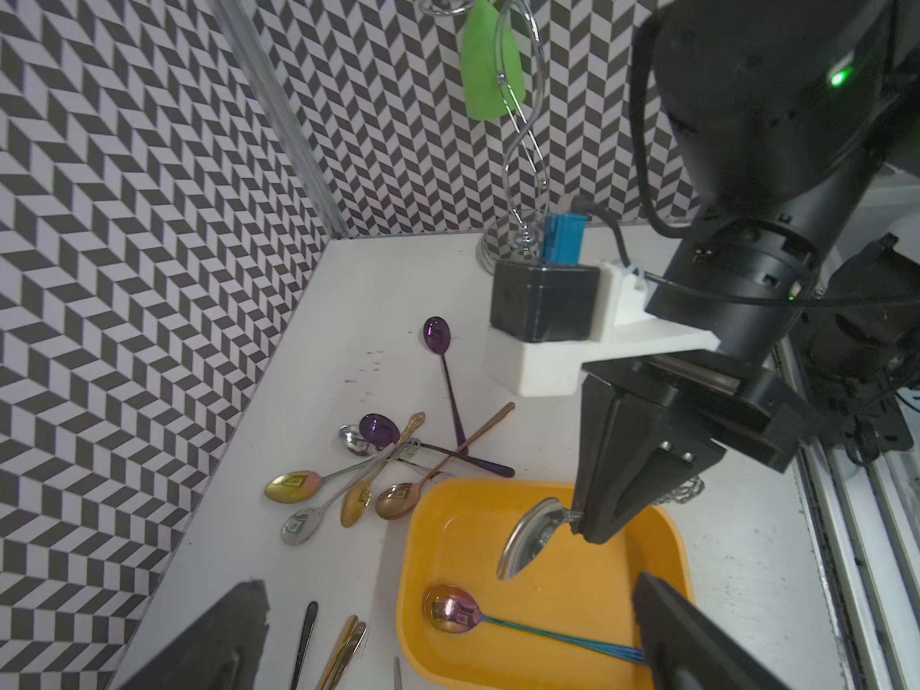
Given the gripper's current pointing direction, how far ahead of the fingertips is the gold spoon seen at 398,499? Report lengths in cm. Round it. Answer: 28 centimetres.
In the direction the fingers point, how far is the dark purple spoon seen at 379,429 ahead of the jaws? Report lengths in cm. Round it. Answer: 35 centimetres.
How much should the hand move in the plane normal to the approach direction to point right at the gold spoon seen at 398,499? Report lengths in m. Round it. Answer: 0.03 metres left / 0.25 metres down.
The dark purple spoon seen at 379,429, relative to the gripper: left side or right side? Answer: Left.
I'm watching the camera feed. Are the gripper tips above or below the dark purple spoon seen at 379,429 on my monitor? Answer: Below.
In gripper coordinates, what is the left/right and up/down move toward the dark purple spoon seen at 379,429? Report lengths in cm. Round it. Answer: 6 centimetres left / 21 centimetres down.
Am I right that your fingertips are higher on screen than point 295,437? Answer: No.
